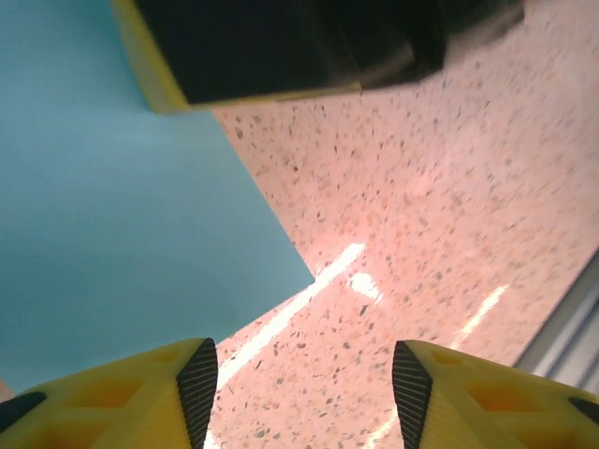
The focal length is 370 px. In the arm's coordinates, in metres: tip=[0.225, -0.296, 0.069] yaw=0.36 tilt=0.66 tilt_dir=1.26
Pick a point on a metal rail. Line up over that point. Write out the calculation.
Metal rail: at (571, 328)
Spot straight below the gripper: (251, 320)
Gap right in the picture ≈ 0.220 m
Gap up in the picture ≈ -0.029 m
Picture right, in the arm's axes = (cos(yaw), sin(yaw)) = (cos(0.36), sin(0.36)) = (0.936, 0.352)
Picture up, in the arm's axes = (-sin(yaw), cos(yaw)) = (-0.352, 0.936)
Move = gap right × picture right + gap up × picture up = 0.220 × (0.936, 0.352) + (-0.029) × (-0.352, 0.936) = (0.216, 0.050) m
New position = tip + move = (0.225, -0.296) + (0.216, 0.050) = (0.441, -0.246) m
Length of the move = √(0.216² + 0.050²) = 0.222 m
Already lined up (within 0.02 m)? 0.222 ≥ 0.02, so no
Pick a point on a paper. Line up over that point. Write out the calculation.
Paper: at (113, 216)
Spot straight below the gripper: (251, 320)
Gap right in the picture ≈ -0.047 m
Gap up in the picture ≈ 0.038 m
Picture right, in the arm's axes = (cos(yaw), sin(yaw)) = (cos(0.36), sin(0.36)) = (0.936, 0.352)
Picture up, in the arm's axes = (-sin(yaw), cos(yaw)) = (-0.352, 0.936)
Move = gap right × picture right + gap up × picture up = -0.047 × (0.936, 0.352) + 0.038 × (-0.352, 0.936) = (-0.057, 0.019) m
New position = tip + move = (0.225, -0.296) + (-0.057, 0.019) = (0.168, -0.277) m
Length of the move = √((-0.057)² + 0.019²) = 0.060 m
Already lined up (within 0.02 m)? 0.060 ≥ 0.02, so no
